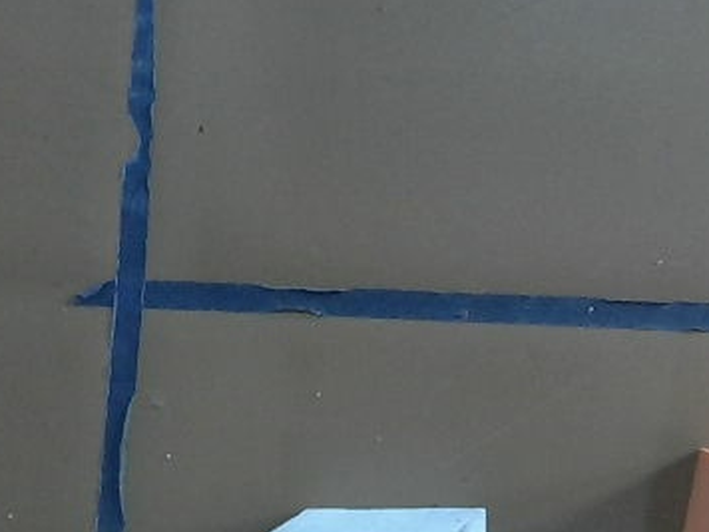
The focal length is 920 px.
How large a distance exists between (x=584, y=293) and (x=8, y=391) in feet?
0.642

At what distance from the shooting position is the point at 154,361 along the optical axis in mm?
316

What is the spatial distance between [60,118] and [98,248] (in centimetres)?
4.7

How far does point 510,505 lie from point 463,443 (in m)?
0.025

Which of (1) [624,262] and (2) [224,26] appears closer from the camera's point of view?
(1) [624,262]

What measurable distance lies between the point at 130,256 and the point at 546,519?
0.164m

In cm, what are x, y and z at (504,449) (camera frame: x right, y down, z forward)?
(4.9, 6.0, 29.4)

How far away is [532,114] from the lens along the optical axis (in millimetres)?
305

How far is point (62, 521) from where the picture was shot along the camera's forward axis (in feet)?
1.032

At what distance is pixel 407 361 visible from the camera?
0.302m

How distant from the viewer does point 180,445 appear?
311mm

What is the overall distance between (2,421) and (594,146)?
0.218m

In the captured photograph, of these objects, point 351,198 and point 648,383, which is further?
point 351,198

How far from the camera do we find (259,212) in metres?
0.316

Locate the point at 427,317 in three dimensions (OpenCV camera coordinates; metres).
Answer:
(0.024, 0.017, 0.303)

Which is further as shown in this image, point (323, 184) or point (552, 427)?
point (323, 184)

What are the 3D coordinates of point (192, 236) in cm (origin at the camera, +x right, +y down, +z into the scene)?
(-5.4, -1.0, 31.8)

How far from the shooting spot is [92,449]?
0.316m

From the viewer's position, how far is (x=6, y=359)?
0.324 meters

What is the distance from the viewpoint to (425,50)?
31.3 cm

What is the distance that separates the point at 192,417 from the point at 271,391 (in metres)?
0.028
